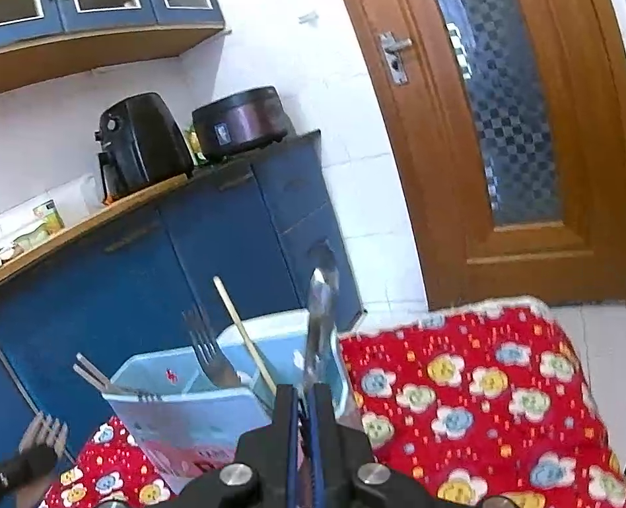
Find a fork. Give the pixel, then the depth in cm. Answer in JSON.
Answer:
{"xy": [209, 350], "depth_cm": 25.8}

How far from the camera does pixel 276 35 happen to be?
1.384 meters

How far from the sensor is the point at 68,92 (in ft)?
3.792

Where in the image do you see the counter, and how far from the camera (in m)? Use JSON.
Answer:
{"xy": [496, 416], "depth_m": 0.315}

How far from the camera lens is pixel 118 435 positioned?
1.504ft

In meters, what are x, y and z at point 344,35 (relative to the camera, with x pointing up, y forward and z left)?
(0.775, 1.283, -0.115)

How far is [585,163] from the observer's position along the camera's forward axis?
107.2 centimetres

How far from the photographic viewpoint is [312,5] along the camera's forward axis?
1273 mm

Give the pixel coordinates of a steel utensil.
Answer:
[321, 317]

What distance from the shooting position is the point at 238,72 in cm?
152.1

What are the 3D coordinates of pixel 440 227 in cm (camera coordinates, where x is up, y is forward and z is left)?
(9.9, 141.0, -46.0)

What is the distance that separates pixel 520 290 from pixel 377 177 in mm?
674

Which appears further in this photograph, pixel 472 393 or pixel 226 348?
pixel 472 393

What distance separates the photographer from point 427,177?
135.5 cm

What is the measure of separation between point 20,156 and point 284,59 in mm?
997

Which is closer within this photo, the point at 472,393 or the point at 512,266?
the point at 472,393

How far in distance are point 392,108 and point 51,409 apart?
1.298 meters

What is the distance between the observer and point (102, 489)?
1.159 feet

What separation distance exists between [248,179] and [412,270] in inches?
30.03

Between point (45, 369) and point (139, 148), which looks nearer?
point (45, 369)
